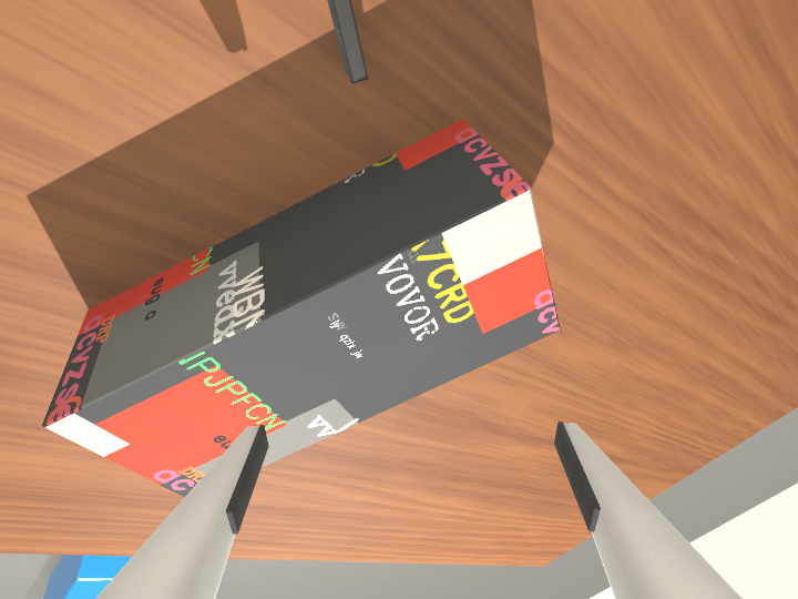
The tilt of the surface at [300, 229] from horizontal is 90 degrees.
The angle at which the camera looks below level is 47 degrees.
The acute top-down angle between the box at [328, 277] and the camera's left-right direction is 22 degrees.
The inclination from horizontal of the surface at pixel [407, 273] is 0 degrees.
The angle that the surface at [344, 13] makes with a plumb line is 89 degrees.
